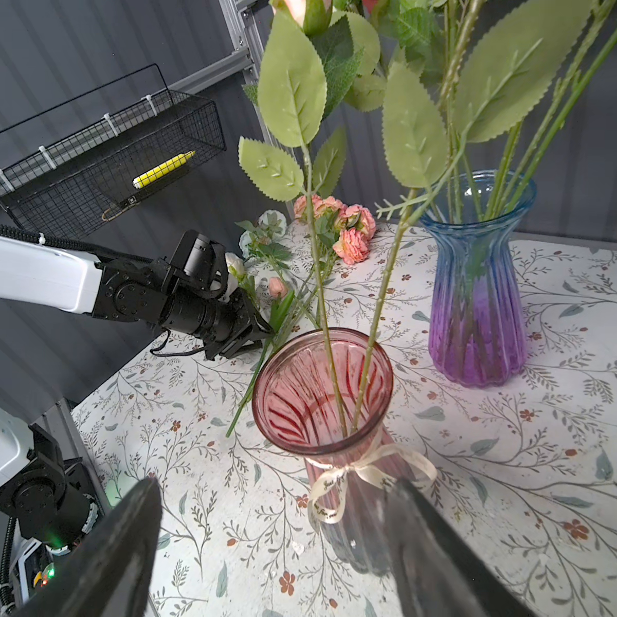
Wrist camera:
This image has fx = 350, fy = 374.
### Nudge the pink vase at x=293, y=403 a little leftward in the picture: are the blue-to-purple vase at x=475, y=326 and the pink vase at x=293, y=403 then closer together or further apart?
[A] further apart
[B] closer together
A

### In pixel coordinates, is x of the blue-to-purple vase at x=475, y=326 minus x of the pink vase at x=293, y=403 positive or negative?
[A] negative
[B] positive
B

